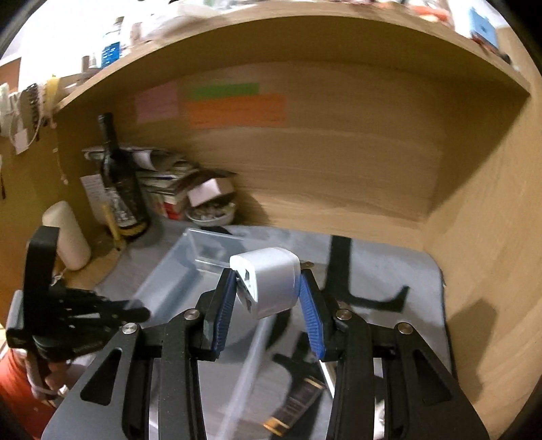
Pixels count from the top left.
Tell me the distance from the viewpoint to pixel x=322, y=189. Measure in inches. 15.9
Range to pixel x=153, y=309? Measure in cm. 26.9
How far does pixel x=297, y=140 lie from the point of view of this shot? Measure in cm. 36.4
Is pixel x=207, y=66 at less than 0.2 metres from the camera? no
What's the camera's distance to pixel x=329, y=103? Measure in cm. 30.6
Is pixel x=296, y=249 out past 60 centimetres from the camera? no
